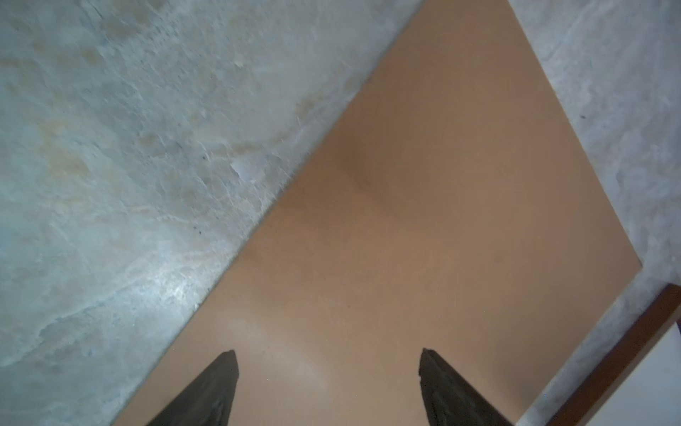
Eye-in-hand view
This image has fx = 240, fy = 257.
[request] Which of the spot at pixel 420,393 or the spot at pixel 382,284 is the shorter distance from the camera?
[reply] the spot at pixel 382,284
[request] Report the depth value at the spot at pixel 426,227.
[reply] 6.3 inches
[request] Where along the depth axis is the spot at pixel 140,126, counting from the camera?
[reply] 4.2 inches
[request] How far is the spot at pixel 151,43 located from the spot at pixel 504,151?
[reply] 8.2 inches
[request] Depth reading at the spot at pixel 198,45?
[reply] 4.2 inches
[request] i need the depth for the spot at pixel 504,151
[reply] 6.4 inches
